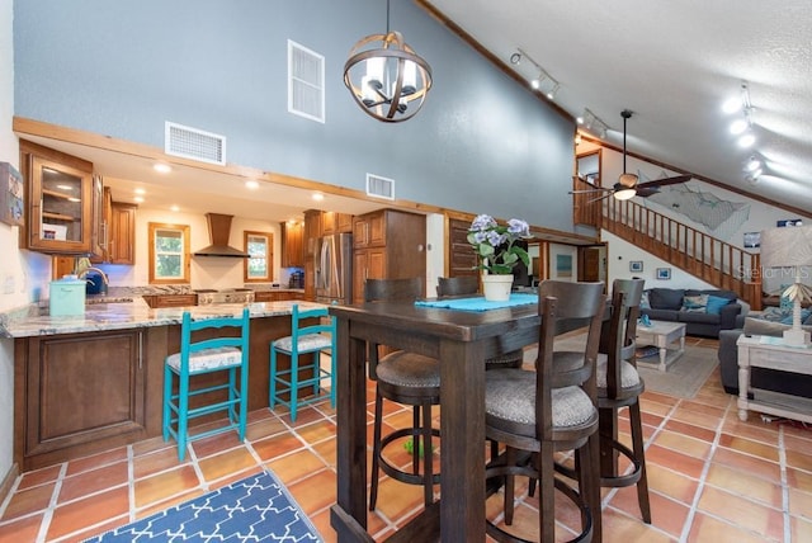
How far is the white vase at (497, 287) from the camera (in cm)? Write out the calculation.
Edge pixels: (481, 279), (513, 279)
Actual span ≈ 16.5 cm
Span in pixels = 513 − 481 = 32 px
Focal length ≈ 340 px
Distance from the camera = focal length × actual span ÷ span in pixels = 340 × 16.5 ÷ 32 = 175.3 cm
